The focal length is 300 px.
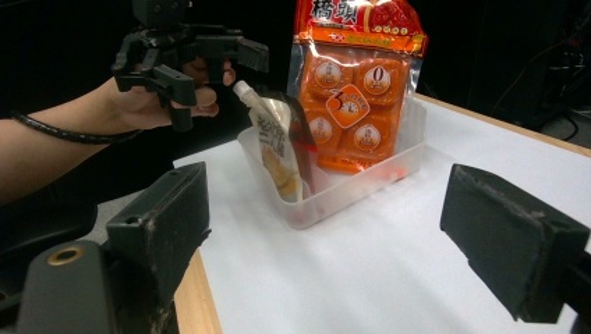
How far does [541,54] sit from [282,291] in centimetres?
150.3

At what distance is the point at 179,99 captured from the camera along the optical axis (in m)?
0.237

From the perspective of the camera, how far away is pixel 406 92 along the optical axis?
42.0 centimetres

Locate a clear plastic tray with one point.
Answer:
(361, 184)

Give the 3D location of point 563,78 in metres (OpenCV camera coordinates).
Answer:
(1.284, -0.420, 1.437)

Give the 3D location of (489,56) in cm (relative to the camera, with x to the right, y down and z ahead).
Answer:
(87.7, -49.6, 135.2)

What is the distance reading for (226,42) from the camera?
304mm

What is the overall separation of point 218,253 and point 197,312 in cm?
7.0

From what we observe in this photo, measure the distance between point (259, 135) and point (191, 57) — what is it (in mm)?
109

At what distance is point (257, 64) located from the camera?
0.301 metres

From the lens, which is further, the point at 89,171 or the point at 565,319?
the point at 89,171

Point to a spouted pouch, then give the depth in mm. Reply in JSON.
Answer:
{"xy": [275, 146], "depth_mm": 341}

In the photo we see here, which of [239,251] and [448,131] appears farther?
[448,131]

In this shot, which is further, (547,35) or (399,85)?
(547,35)

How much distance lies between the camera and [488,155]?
436mm

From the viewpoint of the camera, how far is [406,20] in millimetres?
411

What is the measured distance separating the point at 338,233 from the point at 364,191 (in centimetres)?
6.9

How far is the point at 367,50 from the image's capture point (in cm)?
41.8

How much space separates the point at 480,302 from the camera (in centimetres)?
26.5
